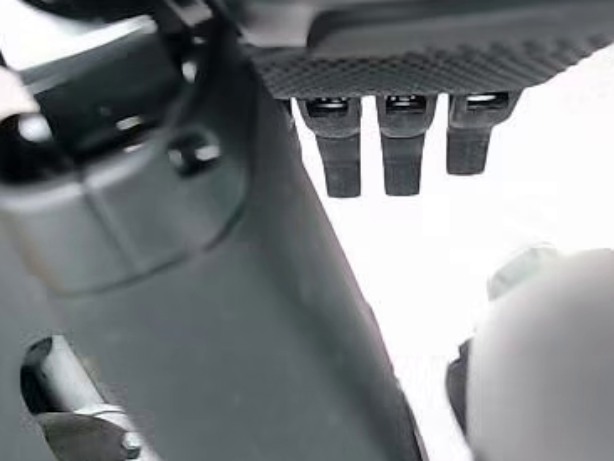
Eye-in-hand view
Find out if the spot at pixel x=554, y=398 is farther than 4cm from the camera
Yep.
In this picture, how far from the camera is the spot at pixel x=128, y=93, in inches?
Somewhere near 2.5in.
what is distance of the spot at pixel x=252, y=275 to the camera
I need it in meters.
Roughly 0.067m from the viewpoint.
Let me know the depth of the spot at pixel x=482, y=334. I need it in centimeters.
It's about 10.9cm away.
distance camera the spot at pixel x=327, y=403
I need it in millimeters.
That's 80mm.
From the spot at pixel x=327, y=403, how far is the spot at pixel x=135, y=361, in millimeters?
Close to 30mm.
